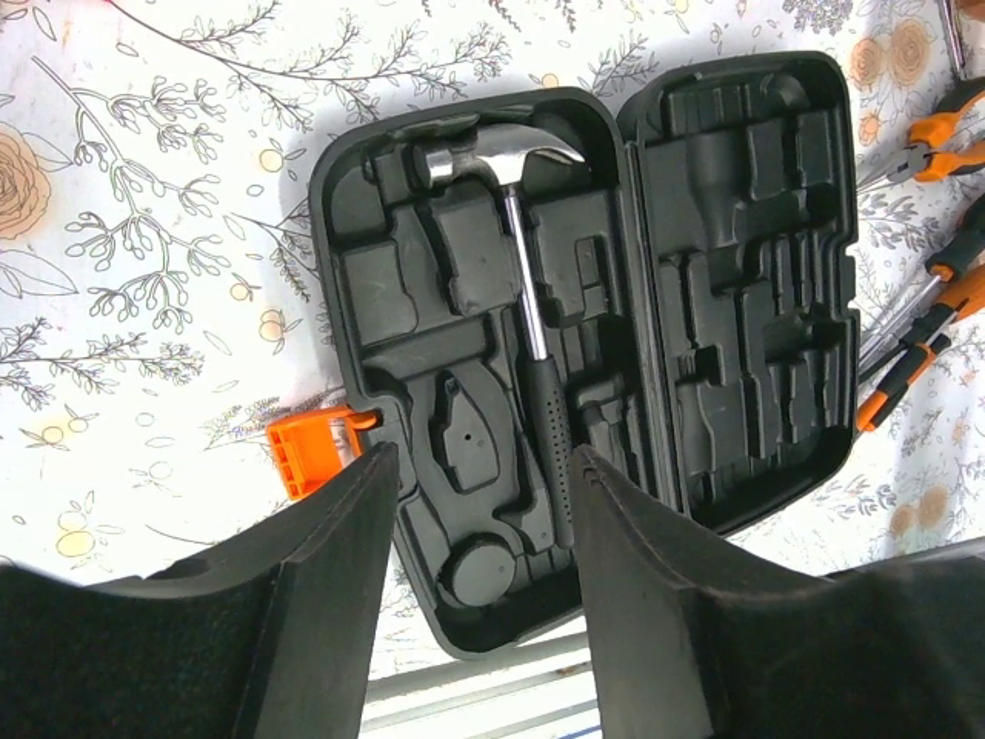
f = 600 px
(1) Should the photographer's focus distance for the orange-and-black-handled pliers near x=921, y=162 be set farther or nearer compared with that for the orange latch near x=302, y=442?
Solution: farther
(2) Suppose a tracker confused the two and placed the orange latch near x=302, y=442 at the orange-and-black-handled pliers near x=921, y=162's location. In the image, is its error toward the left or right?
Solution: right
(3) If a divider were set up midway between the orange-and-black-handled pliers near x=921, y=162 and the orange latch near x=302, y=442, which compartment would the orange latch near x=302, y=442 end up in, from the camera's view: left or right?
Solution: left
(4) Rejecting the object shown higher in the frame, which of the orange latch near x=302, y=442 or the orange-and-black-handled pliers near x=921, y=162 would be chosen?
Solution: the orange latch
(5) When rendering a z-buffer whose values increase with distance from the camera, which has the larger value, the orange latch near x=302, y=442 or the orange-and-black-handled pliers near x=921, y=162?
Solution: the orange-and-black-handled pliers
